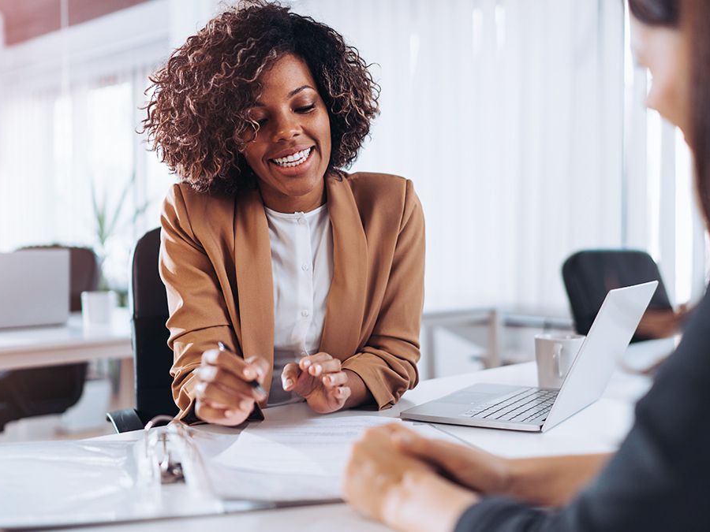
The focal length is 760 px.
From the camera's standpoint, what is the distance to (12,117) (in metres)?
6.33

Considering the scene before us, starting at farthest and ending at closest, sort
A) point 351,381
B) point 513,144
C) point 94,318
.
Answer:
point 513,144 → point 94,318 → point 351,381

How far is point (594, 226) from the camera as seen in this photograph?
3201mm

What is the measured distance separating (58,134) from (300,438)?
5.90m

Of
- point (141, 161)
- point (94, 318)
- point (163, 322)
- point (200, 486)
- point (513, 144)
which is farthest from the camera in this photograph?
point (141, 161)

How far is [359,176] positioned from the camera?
5.25ft

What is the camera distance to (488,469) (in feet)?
2.26

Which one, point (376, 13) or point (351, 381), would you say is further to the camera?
point (376, 13)

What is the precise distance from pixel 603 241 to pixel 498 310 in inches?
23.1

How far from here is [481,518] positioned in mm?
550

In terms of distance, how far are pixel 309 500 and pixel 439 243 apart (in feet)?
10.2

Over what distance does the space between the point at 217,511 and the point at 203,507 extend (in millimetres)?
17

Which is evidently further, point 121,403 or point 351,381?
point 121,403

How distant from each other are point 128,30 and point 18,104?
1329 millimetres

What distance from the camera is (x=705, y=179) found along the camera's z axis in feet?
1.69

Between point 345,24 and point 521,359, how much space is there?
6.86 ft

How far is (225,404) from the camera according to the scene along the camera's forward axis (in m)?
1.04

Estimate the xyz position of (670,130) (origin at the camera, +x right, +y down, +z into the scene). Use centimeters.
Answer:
(125, -54, 294)

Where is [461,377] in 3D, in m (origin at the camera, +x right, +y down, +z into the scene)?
(0.22, 0.23, 1.52)

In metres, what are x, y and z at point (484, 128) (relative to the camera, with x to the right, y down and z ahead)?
(0.62, -0.65, 3.56)

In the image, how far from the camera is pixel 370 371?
1.29 m

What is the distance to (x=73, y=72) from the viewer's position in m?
6.06

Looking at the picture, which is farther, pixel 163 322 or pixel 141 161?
pixel 141 161
